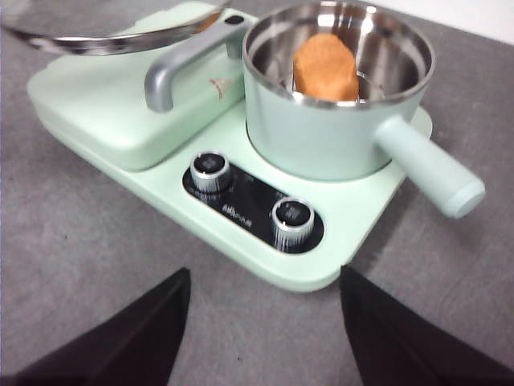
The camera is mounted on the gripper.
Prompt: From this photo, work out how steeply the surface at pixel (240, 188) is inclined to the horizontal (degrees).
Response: Roughly 1°

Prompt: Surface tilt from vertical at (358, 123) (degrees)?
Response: Roughly 2°

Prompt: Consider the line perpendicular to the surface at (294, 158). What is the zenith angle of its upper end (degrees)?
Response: Roughly 89°

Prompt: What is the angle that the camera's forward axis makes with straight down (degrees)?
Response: Roughly 39°

